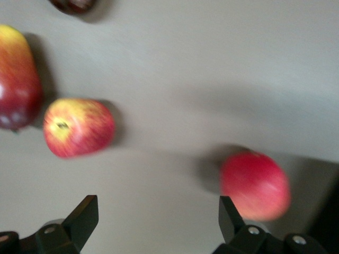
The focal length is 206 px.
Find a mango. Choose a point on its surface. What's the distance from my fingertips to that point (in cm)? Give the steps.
Where the fingertips would meet: pixel (158, 206), depth ≈ 16.4 cm
Mango: pixel (16, 79), depth ≈ 22.4 cm
Forward = object depth - fingertip depth = 22.4 - 16.4 = 6.0 cm
Right of the fingertips ≈ -16.0 cm
Down from the fingertips ≈ -11.7 cm
Distance = √(forward² + right² + down²) = √(6.0² + (-16.0)² + (-11.7)²) = 20.7 cm
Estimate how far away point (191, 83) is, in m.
0.26
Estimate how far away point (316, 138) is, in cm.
26.9
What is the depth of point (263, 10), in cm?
23.4
